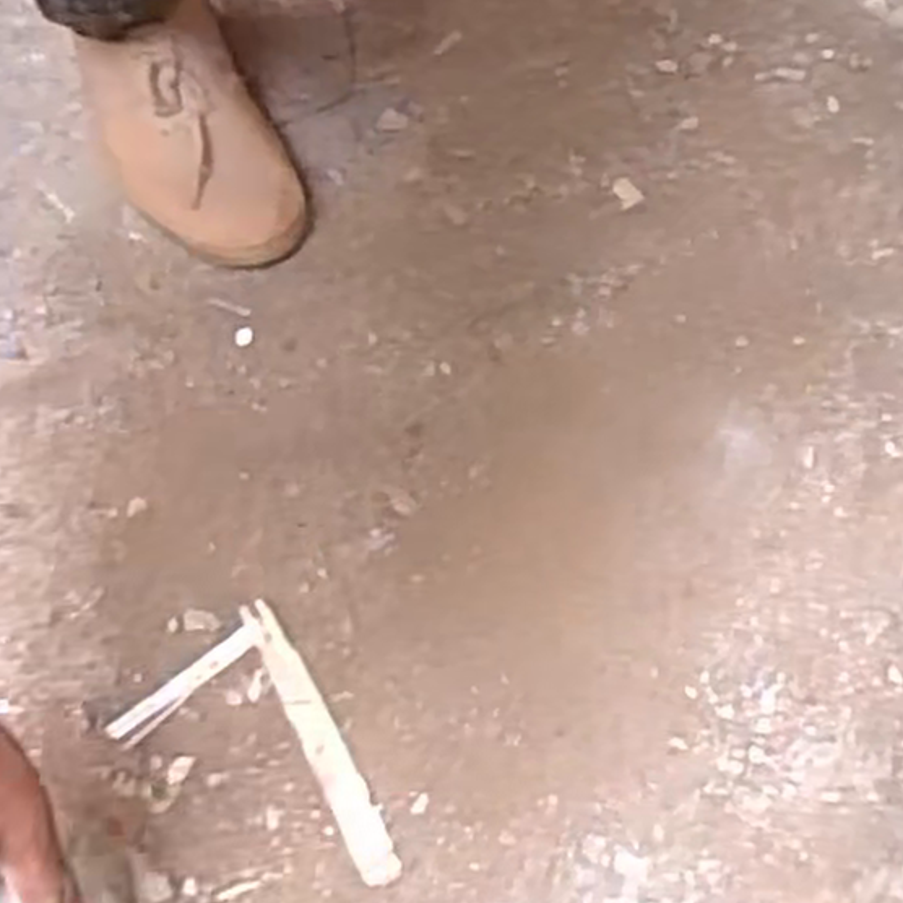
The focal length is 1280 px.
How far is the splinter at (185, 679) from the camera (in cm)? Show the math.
Edges: (112, 741), (259, 631)
Real size ≈ 9.1 cm
Size in pixels = √((259 − 112)² + (741 − 631)²) = 184 px
Distance from the camera = focal length × real size / size in pixels = 1280 × 9.1 / 184 = 63.3 cm
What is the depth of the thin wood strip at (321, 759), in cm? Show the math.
Edges: (258, 600), (388, 885)
Real size ≈ 15.3 cm
Size in pixels = √((388 − 258)² + (885 − 600)²) = 313 px
Distance from the camera = focal length × real size / size in pixels = 1280 × 15.3 / 313 = 62.6 cm
